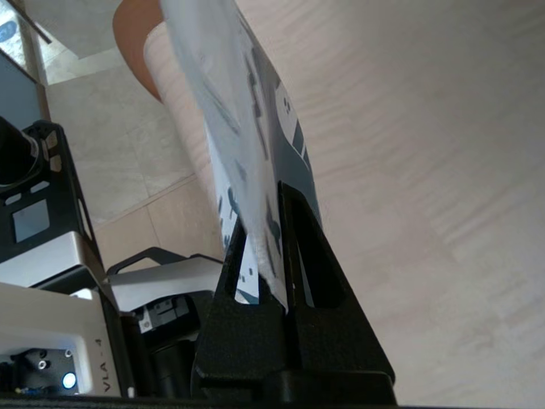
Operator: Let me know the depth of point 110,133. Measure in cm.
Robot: 136.2 centimetres
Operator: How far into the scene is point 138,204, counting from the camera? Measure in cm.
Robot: 121.2 centimetres
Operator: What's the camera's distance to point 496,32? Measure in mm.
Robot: 296 millimetres
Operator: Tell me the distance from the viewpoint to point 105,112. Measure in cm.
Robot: 141.1 centimetres
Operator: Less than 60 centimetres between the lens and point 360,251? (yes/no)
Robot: yes
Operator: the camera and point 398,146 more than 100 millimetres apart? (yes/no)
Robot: yes
